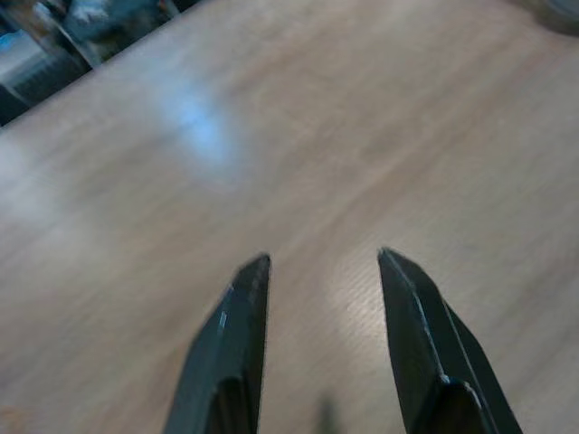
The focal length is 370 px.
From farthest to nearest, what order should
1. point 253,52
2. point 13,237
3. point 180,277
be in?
point 253,52
point 13,237
point 180,277

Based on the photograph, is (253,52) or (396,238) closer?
(396,238)

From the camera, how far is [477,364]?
2.62 inches

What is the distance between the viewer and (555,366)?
0.12 metres

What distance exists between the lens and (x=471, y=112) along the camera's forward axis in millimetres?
205

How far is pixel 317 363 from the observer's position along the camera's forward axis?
14.3 centimetres

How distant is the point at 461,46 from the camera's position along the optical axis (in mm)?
243

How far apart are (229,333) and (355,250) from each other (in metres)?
0.11

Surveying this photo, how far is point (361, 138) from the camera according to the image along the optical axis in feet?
0.71

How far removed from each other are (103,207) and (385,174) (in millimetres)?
189

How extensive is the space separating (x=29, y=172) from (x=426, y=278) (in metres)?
0.36

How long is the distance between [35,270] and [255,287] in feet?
0.69

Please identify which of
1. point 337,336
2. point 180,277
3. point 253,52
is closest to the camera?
point 337,336

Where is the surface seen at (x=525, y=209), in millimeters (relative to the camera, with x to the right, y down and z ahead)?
(101, -2, 161)

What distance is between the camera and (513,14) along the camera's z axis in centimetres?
24.8

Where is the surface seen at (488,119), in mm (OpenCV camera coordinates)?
(104, -51, 198)

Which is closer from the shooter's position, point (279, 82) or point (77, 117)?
point (279, 82)

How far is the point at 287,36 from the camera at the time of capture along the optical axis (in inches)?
12.93

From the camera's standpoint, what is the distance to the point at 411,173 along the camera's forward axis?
19.2 cm

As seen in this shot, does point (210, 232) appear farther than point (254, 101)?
No

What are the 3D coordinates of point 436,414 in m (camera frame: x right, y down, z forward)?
(0.026, 0.037, 0.067)

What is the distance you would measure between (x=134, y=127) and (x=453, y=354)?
1.021 feet

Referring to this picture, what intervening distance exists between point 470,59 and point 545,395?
7.71 inches
